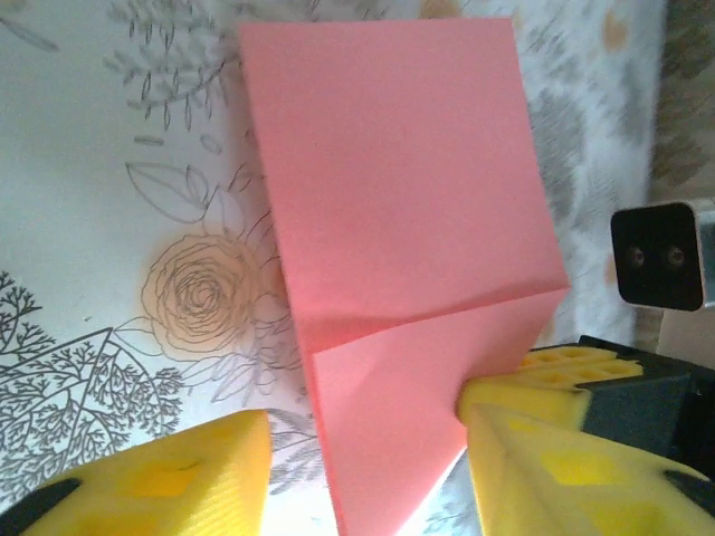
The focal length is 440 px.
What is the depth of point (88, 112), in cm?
11.2
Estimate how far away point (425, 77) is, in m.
0.15
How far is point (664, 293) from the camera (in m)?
0.17
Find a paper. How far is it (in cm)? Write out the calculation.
Position in the image: (426, 276)
Opposite edges: (371, 22), (462, 448)
Size in pixels = sqrt((462 - 371)^2 + (448 - 22)^2) = 436 px
Physical size ≈ 15.1 cm
Depth = focal length * physical size / size in pixels = 440 * 15.1 / 436 = 15.2 cm
